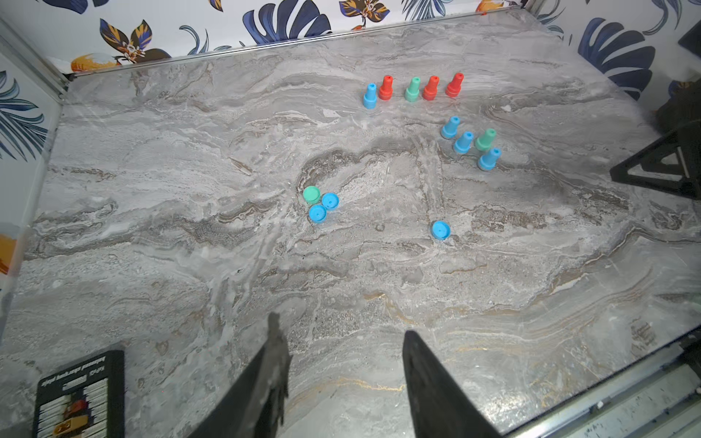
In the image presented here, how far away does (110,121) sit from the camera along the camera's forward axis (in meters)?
0.44

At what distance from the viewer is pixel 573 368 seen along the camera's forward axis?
0.952ft

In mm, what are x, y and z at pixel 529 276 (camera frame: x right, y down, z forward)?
(253, 90, 338)

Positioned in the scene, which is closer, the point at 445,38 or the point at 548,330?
the point at 548,330

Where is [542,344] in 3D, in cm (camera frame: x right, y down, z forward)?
(24.2, 15.8, 30.0)

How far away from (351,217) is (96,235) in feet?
1.17

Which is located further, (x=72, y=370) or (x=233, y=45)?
(x=233, y=45)

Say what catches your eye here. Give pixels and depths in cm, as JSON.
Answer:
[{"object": "black card", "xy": [79, 394], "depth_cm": 24.6}, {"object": "lone blue cap", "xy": [440, 229], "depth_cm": 36.4}]

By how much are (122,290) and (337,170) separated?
12.71 inches

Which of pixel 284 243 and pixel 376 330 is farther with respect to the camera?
pixel 284 243

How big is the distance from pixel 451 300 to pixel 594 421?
17.7cm

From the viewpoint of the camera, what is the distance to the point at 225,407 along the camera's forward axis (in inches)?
2.42

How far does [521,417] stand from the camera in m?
0.27

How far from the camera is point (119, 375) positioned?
264 millimetres

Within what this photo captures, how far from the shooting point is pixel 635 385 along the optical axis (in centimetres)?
28.4

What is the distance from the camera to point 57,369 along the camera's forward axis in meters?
0.27

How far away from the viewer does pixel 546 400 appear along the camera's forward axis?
0.28m

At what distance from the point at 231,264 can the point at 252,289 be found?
0.151 feet
